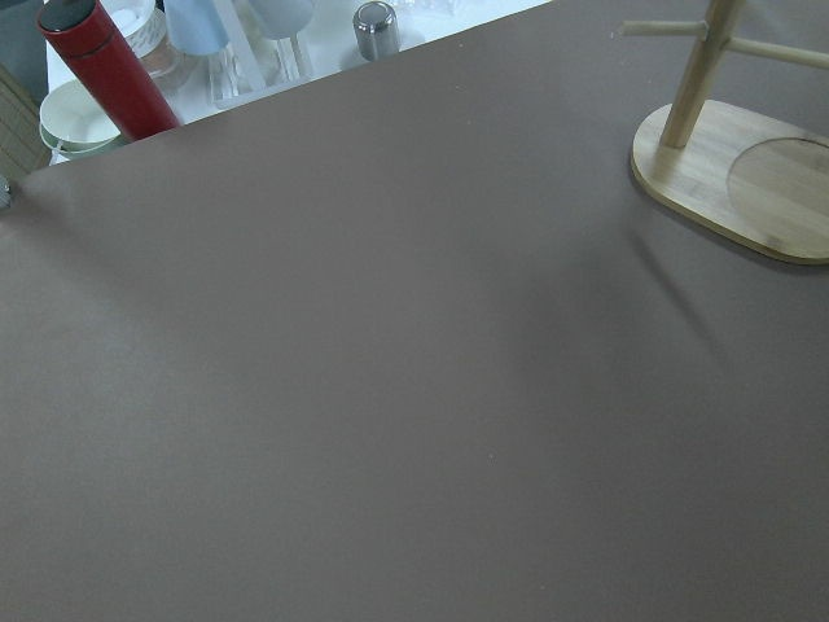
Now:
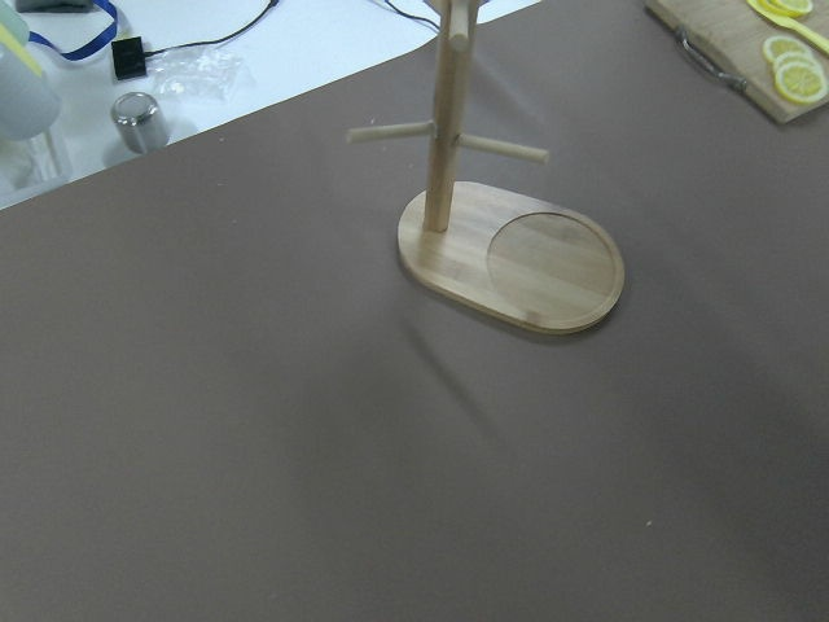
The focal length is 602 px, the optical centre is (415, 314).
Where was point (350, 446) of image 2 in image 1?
[568, 341]
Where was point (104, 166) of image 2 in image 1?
[340, 69]
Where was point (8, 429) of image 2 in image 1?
[267, 283]
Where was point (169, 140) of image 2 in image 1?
[400, 48]
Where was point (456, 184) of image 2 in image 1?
[705, 99]
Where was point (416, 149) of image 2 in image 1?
[657, 65]
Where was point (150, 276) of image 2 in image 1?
[391, 167]
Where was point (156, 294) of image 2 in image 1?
[394, 183]
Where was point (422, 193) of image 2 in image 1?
[664, 107]
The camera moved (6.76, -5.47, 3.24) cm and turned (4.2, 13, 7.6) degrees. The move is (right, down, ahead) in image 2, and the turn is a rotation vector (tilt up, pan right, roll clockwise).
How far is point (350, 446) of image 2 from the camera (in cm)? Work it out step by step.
In image 1: (568, 341)
Lens distortion: small
With the camera's turn undone = (568, 341) rotated by (-4.2, -13, -7.6) degrees = (434, 373)
Shift in x = 434 − 350 = 84 px
Pixels from centre = 434 − 415 = 19 px
Depth = (focal length × move right − pixels from centre × move ahead) / shift = (602 × 6.76 − 19 × 3.24) / 84 = (4069.52 − 61.56) / 84 = 4007.96 / 84 = 47.7 cm
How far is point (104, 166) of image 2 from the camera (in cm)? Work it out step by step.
In image 1: (340, 69)
Lens distortion: small
With the camera's turn undone = (340, 69) rotated by (-4.2, -13, -7.6) degrees = (168, 127)
Shift in x = 168 − 104 = 64 px
Pixels from centre = 168 − 415 = -247 px
Depth = (focal length × move right − pixels from centre × move ahead) / shift = (602 × 6.76 − (-247) × 3.24) / 64 = (4069.52 − (-800.28)) / 64 = 4869.8 / 64 = 76.1 cm
